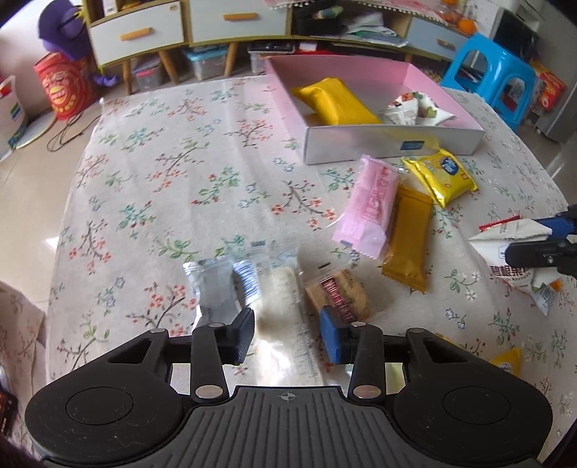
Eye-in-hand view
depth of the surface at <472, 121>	27.2 centimeters
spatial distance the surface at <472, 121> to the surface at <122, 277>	43.7 centimeters
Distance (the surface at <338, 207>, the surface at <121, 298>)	19.8 centimeters
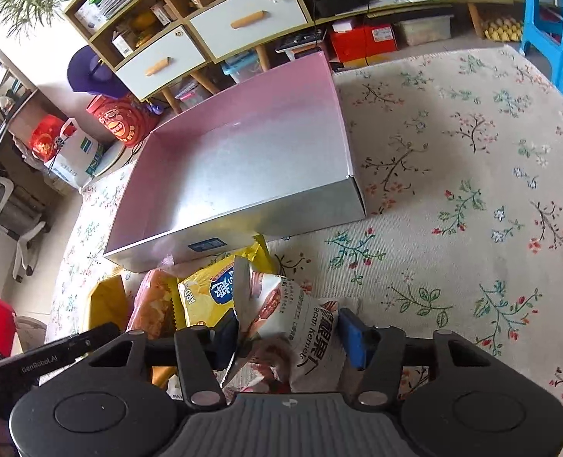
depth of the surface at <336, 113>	26.9 centimeters
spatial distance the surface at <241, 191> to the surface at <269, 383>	18.9 centimeters
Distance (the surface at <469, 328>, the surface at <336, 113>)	22.8 centimeters
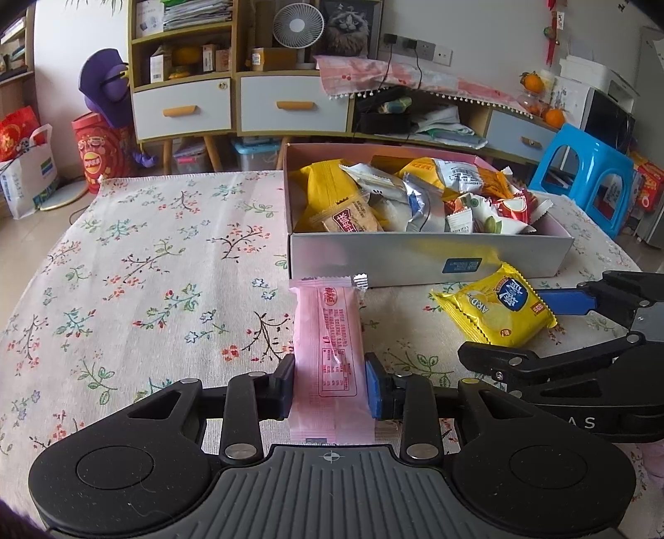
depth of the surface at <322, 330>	14.9 centimeters
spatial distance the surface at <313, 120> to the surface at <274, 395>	102.3 centimeters
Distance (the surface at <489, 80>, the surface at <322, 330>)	150.5 centimeters
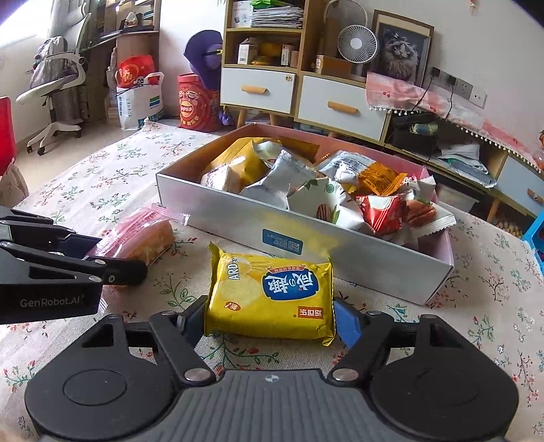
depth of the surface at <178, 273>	18.2 centimeters
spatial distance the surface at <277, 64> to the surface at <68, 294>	125.2 centimeters
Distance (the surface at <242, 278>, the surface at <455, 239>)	26.4 centimeters
